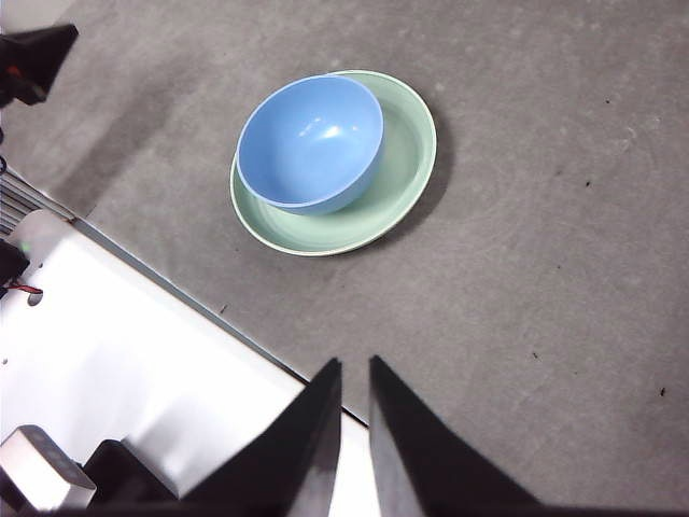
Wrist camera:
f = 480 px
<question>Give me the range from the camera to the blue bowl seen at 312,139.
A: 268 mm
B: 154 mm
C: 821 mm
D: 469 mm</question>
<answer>D: 469 mm</answer>
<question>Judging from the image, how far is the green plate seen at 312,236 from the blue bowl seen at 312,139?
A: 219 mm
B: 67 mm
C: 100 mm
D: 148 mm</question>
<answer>C: 100 mm</answer>
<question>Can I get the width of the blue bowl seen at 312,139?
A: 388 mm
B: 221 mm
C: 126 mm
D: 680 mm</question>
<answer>C: 126 mm</answer>
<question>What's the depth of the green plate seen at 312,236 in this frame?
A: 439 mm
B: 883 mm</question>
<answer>A: 439 mm</answer>
